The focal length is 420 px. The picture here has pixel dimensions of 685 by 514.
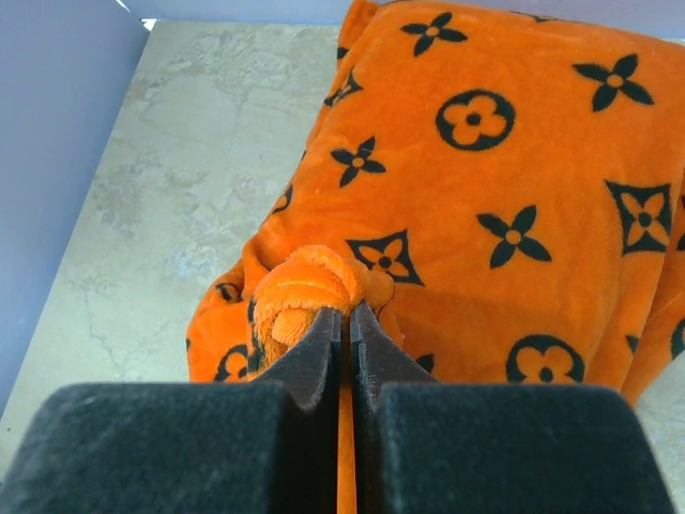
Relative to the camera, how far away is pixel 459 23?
1.188 feet

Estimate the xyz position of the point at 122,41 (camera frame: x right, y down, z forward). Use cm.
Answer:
(-36.0, -35.1, 65.7)

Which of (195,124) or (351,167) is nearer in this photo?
(351,167)

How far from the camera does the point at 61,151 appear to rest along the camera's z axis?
61.0 cm

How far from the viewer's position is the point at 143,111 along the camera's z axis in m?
0.616

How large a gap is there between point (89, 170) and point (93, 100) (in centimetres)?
10.8

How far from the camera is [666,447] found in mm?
330

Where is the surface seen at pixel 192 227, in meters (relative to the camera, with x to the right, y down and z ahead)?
(-0.203, -0.045, 0.540)

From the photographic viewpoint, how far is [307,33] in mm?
538

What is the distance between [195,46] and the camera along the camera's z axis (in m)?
0.606

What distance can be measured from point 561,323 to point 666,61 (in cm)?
21.2

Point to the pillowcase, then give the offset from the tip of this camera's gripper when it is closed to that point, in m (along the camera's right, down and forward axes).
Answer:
(514, 161), offset (0.128, -0.094, 0.172)

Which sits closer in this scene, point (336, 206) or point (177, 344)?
point (336, 206)

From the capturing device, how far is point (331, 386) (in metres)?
0.075

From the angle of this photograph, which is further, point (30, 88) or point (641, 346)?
point (30, 88)

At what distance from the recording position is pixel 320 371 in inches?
3.32

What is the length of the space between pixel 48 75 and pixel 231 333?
507 millimetres

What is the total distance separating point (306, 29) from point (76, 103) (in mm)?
364
